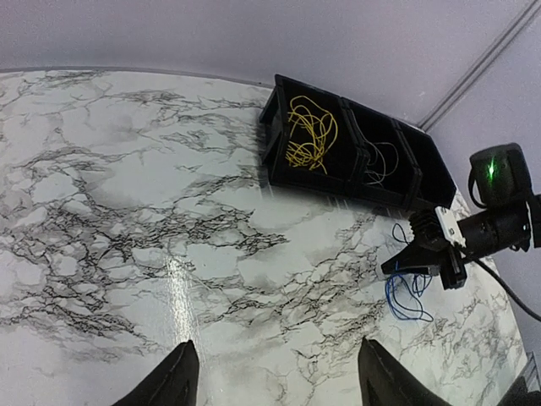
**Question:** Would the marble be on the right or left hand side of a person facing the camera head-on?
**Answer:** right

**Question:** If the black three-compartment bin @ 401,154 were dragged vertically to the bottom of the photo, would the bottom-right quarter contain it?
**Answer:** yes

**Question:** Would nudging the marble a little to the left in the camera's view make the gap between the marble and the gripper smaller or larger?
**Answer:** larger

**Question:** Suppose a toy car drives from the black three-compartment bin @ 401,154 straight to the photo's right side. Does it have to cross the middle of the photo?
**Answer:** no

